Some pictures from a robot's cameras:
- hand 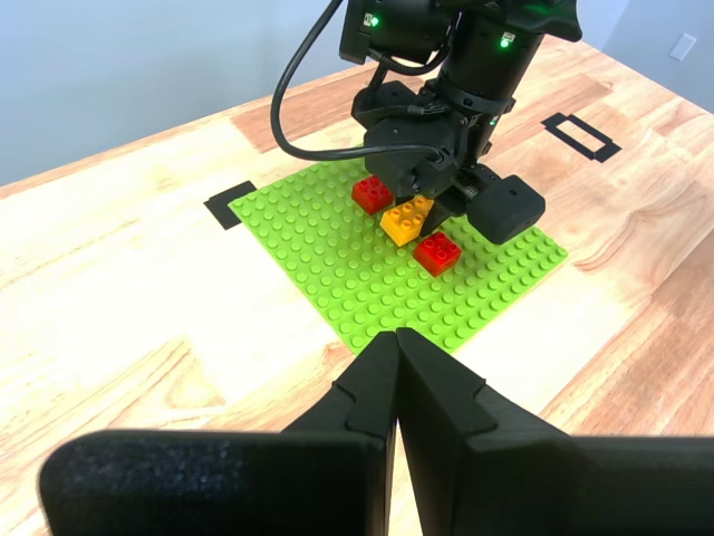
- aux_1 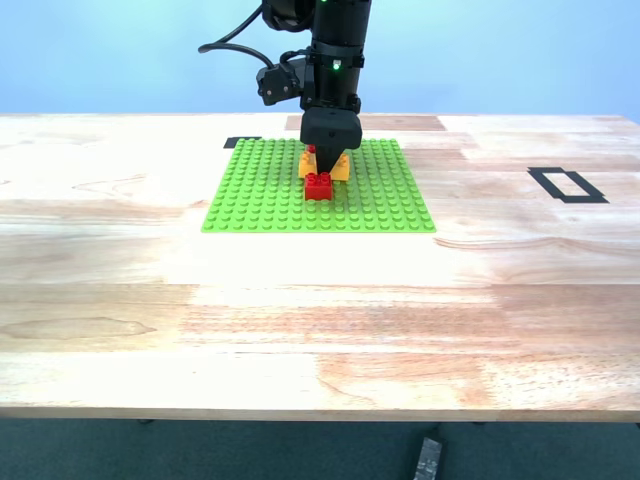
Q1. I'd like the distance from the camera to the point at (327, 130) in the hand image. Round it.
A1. Somewhere near 54 centimetres.

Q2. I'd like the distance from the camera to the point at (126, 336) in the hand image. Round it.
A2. Around 35 centimetres.

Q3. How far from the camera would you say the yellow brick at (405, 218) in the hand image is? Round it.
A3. Roughly 43 centimetres.

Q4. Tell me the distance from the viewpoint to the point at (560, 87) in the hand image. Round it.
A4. It's about 67 centimetres away.

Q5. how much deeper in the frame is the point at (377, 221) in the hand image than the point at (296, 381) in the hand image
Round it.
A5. Approximately 11 centimetres.

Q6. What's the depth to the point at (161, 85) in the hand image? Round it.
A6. About 100 centimetres from the camera.

